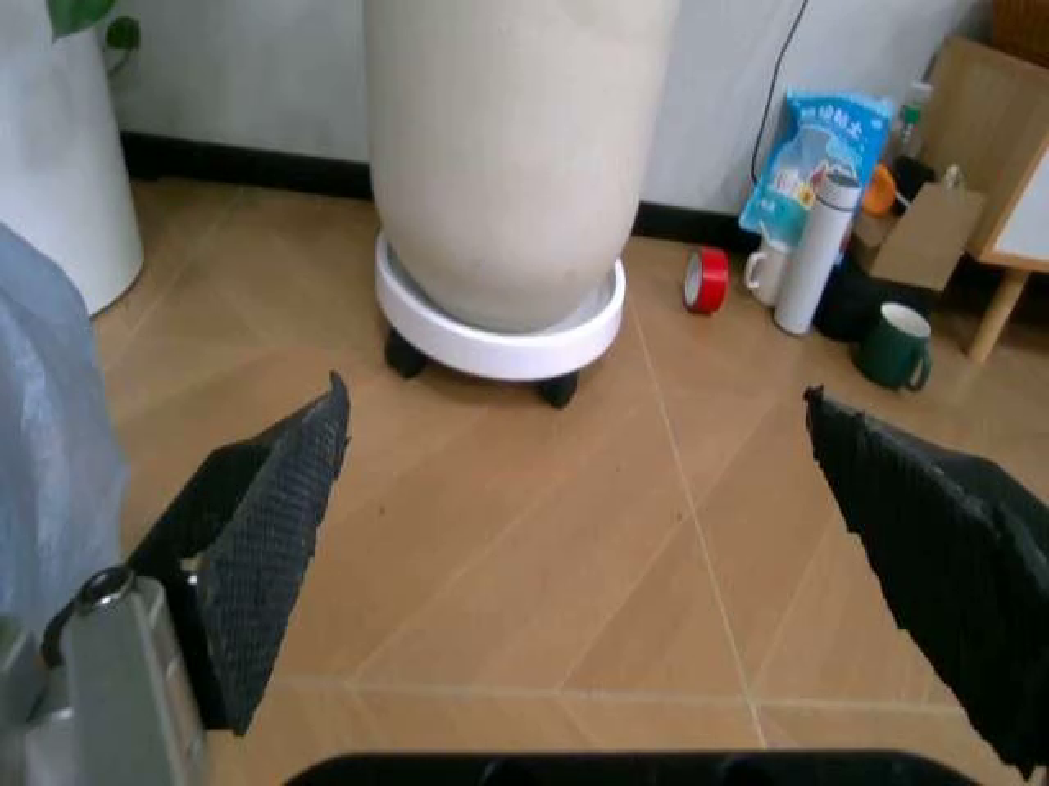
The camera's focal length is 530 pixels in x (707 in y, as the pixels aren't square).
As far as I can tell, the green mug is 89.5 centimeters from the camera.
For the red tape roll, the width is 8.2 centimeters.
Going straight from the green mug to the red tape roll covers 32.9 centimeters.
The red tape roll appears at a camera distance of 96.4 centimeters.
